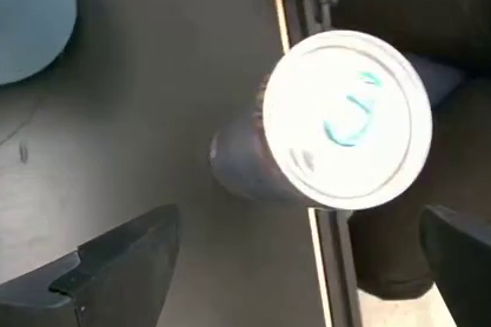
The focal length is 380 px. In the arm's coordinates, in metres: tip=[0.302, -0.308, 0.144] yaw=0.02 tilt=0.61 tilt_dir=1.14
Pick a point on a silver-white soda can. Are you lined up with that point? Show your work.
Silver-white soda can: pixel (325, 148)
Where the gripper would land if lowered vertically: (223, 227)
Gap right in the picture ≈ 0.001 m
Gap up in the picture ≈ 0.019 m
Picture right, in the arm's axes = (cos(yaw), sin(yaw)) = (cos(0.02), sin(0.02)) = (1.000, 0.020)
Picture up, in the arm's axes = (-sin(yaw), cos(yaw)) = (-0.020, 1.000)
Move = gap right × picture right + gap up × picture up = 0.001 × (1.000, 0.020) + 0.019 × (-0.020, 1.000) = (0.001, 0.019) m
Goal = tip + move = (0.302, -0.308) + (0.001, 0.019) = (0.303, -0.289) m
Distance to move = √(0.001² + 0.019²) = 0.019 m
Lined up (within 0.02 m)? 0.019 < 0.02, so yes
